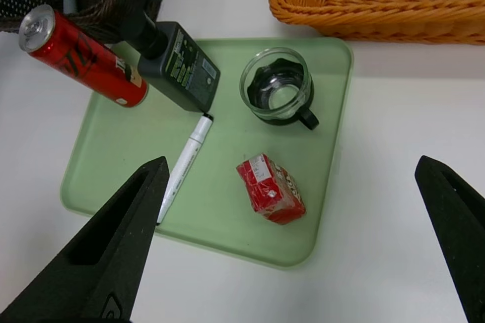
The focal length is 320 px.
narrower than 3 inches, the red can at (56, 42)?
Yep
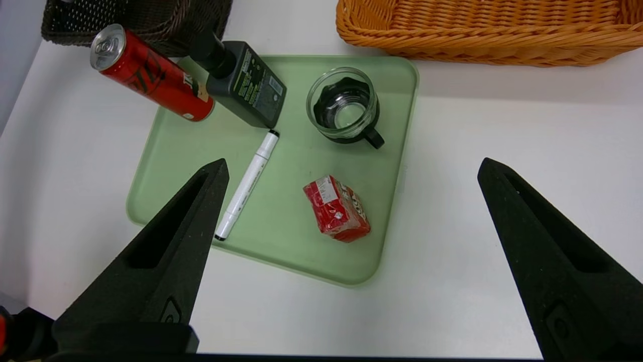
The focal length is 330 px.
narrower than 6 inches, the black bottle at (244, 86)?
Yep
